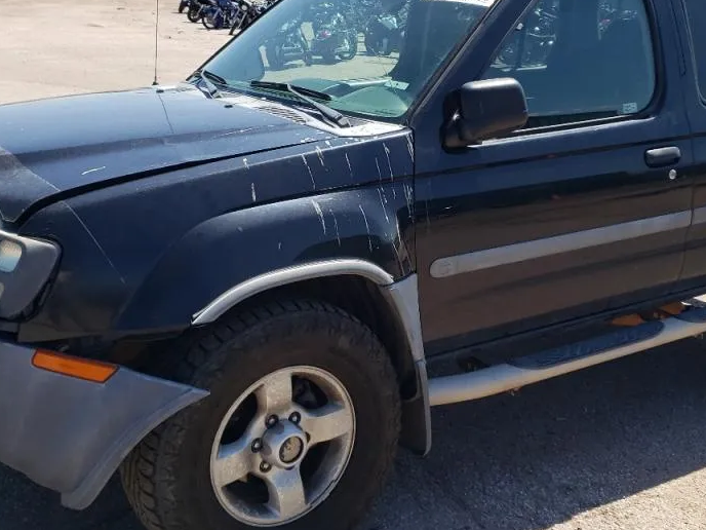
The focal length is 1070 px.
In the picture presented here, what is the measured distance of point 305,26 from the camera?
14.7ft

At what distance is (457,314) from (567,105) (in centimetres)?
92

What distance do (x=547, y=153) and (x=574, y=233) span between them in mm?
340

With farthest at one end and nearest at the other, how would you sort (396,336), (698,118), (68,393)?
1. (698,118)
2. (396,336)
3. (68,393)

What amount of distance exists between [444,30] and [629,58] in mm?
820

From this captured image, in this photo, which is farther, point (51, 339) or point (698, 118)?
point (698, 118)

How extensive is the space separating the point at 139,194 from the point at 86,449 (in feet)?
2.38

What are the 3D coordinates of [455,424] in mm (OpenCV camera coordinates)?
(447, 695, 4651)

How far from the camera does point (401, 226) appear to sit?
351 centimetres

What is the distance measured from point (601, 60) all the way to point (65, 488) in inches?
99.4

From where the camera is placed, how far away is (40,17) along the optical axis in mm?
33441

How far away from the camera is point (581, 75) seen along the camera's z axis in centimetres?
406

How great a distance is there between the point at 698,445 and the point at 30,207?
295cm

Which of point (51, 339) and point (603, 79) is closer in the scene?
point (51, 339)

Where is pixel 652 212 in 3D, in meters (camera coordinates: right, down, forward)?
(1.19, -0.21, 4.19)

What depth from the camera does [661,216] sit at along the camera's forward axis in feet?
13.9

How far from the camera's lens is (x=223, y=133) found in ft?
11.6

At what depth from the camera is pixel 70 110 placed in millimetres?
4002

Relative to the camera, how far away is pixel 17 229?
9.92 feet

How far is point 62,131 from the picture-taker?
3609 mm

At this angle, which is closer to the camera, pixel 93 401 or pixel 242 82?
pixel 93 401

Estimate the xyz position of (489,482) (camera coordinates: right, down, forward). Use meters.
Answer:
(0.53, 0.84, 4.13)

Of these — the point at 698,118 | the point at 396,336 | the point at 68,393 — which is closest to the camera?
the point at 68,393
